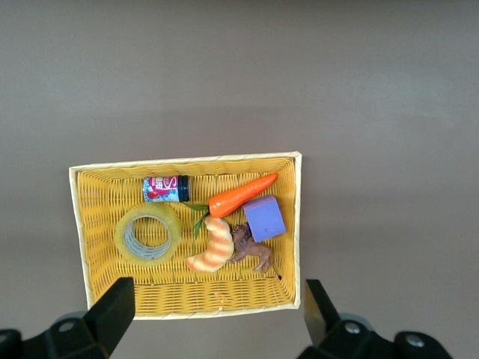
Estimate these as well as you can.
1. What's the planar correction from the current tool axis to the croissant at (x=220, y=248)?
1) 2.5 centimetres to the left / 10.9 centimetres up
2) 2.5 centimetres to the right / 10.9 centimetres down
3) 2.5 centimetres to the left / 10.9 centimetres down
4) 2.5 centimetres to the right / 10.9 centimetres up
3) 2.5 centimetres to the left / 10.9 centimetres down
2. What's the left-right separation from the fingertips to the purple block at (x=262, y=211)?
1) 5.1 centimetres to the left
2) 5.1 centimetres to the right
2) 5.1 centimetres to the right
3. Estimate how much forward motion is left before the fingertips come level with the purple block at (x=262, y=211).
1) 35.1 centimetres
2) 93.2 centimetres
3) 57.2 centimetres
1) 35.1 centimetres
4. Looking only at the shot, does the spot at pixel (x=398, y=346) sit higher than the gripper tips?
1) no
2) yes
1) no
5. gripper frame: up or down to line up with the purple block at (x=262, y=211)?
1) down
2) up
1) down
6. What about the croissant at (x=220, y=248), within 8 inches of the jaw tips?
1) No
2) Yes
1) No
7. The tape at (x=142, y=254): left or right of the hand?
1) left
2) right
1) left
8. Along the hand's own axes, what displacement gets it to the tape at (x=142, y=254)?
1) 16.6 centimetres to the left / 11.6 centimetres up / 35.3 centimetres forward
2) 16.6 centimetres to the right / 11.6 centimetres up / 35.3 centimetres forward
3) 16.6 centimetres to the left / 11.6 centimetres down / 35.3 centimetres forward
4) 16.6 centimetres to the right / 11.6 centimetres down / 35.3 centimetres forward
3) 16.6 centimetres to the left / 11.6 centimetres down / 35.3 centimetres forward
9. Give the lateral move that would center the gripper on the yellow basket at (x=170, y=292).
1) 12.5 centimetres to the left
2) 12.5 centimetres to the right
1) 12.5 centimetres to the left
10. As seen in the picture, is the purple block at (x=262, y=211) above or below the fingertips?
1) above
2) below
1) above
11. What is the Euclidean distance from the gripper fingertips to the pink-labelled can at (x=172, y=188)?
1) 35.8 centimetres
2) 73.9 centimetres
1) 35.8 centimetres
